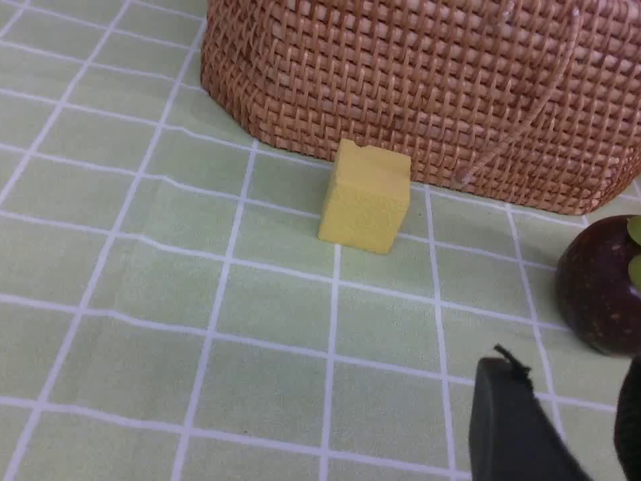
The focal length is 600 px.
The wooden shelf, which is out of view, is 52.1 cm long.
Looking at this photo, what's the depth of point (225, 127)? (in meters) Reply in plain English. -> The z-distance from the camera to point (225, 127) is 0.323 meters.
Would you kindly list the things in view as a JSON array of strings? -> ["woven basket or bag", "yellow block", "dark purple round fruit-like object", "green surface with pale grid lines", "black gripper fingers"]
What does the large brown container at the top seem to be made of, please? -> Woven wicker-like strands
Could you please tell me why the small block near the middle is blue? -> It's yellow, not blue.
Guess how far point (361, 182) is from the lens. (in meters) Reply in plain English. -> The camera sees point (361, 182) at a depth of 0.258 meters.
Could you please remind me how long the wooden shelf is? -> The wooden shelf is 52.1 cm long.
